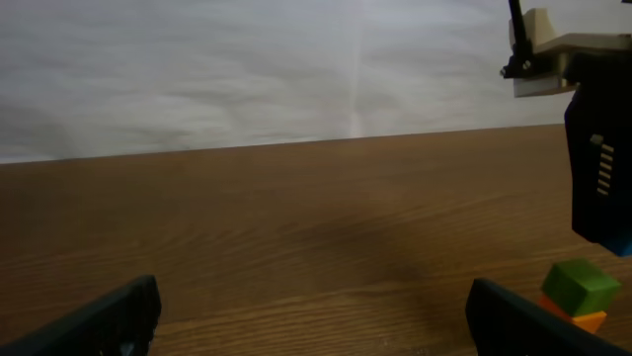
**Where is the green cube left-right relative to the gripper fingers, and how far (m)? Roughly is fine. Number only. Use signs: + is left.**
-0.18

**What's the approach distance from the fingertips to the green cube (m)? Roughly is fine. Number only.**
0.10

